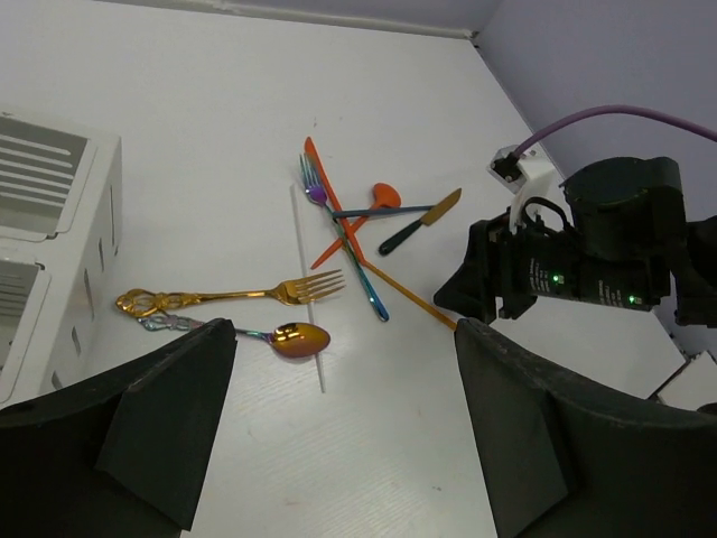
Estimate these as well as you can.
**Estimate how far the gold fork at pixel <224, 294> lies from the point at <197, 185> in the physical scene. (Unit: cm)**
approximately 12.4 cm

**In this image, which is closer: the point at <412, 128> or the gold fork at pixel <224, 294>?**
the gold fork at pixel <224, 294>

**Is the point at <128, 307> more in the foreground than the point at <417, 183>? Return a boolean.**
true

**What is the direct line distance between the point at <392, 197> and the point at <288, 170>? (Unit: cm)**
approximately 13.2 cm

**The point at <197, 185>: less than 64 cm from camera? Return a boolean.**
true

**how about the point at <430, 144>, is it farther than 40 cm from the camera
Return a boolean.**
true

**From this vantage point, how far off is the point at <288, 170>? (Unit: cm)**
approximately 50.6 cm

